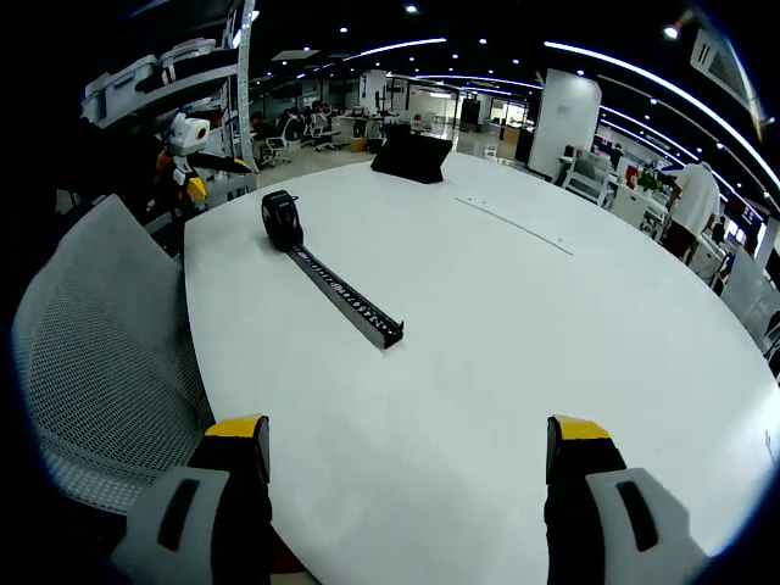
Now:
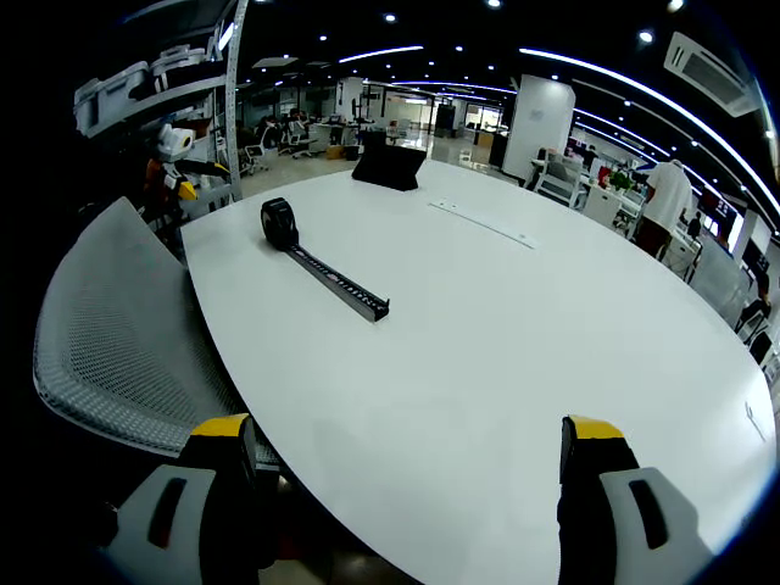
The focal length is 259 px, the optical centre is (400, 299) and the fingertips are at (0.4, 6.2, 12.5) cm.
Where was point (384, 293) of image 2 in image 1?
[397, 313]
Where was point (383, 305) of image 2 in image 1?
[395, 328]
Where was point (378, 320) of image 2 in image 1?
[388, 347]
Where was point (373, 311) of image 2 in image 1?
[383, 336]
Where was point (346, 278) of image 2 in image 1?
[353, 289]
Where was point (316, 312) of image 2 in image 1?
[314, 332]
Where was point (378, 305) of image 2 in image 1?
[389, 328]
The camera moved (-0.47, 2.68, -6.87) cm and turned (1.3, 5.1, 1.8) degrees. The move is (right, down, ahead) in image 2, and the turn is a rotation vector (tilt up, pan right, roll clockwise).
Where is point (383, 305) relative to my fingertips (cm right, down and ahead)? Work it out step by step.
Same point in image 1: (395, 328)
Lens distortion: small
Corrected for the turn = (395, 328) rotated by (-1.3, -5.1, -1.8) degrees = (373, 335)
Disparity in y = 335 − 305 = 30 px
Pixels from centre = 335 − 299 = 36 px
Depth = (focal length × move down − pixels from centre × move ahead) / disparity = (259 × 2.68 − 36 × (-6.87)) / 30 = (694.12 − (-247.32)) / 30 = 941.44 / 30 = 31.4 cm
Right of the camera = (x − centre x) × depth / focal length = (383 − 400) × 31.4 / 259 = -2.1 cm
Down from the camera = (y − centre y) × depth / focal length = (305 − 299) × 31.4 / 259 = 0.7 cm
Offset = (right, down, depth) − fingertips = (-2.1, 0.7, 31.4) − (0.4, 6.2, 12.5) = (-2.5, -5.5, 18.9) cm
Between the fingers? no
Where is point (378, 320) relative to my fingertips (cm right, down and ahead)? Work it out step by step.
Same point in image 1: (388, 347)
Lens distortion: small
Corrected for the turn = (388, 347) rotated by (-1.3, -5.1, -1.8) degrees = (366, 354)
Disparity in y = 354 − 320 = 34 px
Pixels from centre = 354 − 299 = 55 px
Depth = (focal length × move down − pixels from centre × move ahead) / disparity = (259 × 2.68 − 55 × (-6.87)) / 34 = (694.12 − (-377.85)) / 34 = 1071.97 / 34 = 31.5 cm
Right of the camera = (x − centre x) × depth / focal length = (378 − 400) × 31.5 / 259 = -2.7 cm
Down from the camera = (y − centre y) × depth / focal length = (320 − 299) × 31.5 / 259 = 2.6 cm
Offset = (right, down, depth) − fingertips = (-2.7, 2.6, 31.5) − (0.4, 6.2, 12.5) = (-3.1, -3.6, 19.0) cm
Between the fingers? no
